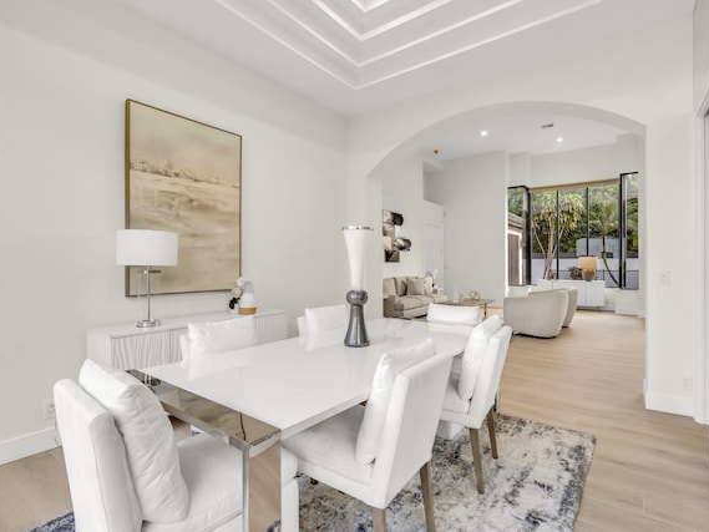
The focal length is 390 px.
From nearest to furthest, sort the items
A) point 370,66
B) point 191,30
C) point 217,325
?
point 217,325 → point 191,30 → point 370,66

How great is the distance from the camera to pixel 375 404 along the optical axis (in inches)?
51.1

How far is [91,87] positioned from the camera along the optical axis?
2608mm

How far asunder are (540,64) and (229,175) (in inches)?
117

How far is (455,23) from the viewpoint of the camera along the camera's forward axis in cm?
320

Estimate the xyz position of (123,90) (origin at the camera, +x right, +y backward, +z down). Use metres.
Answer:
(-1.65, -2.78, -1.26)

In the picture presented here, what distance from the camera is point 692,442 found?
245 cm

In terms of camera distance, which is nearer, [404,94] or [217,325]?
[217,325]

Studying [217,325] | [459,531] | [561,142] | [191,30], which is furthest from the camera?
[561,142]

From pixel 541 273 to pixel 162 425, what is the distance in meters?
10.2

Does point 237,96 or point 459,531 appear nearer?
point 459,531

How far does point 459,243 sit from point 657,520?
26.1 feet

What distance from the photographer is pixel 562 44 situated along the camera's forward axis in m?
3.29

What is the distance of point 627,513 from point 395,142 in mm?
3740

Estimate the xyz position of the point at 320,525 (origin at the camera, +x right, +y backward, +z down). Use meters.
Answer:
(-0.14, -1.66, 1.11)

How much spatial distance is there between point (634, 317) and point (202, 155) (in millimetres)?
8393

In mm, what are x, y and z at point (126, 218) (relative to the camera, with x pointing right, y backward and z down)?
(-1628, -2779, -338)

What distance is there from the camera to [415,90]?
4099 mm

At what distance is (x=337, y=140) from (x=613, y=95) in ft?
9.16

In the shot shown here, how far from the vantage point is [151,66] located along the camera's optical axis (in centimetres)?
295

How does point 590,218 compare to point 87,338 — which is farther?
point 590,218

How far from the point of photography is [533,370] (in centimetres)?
408

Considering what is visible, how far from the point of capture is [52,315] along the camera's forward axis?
243cm
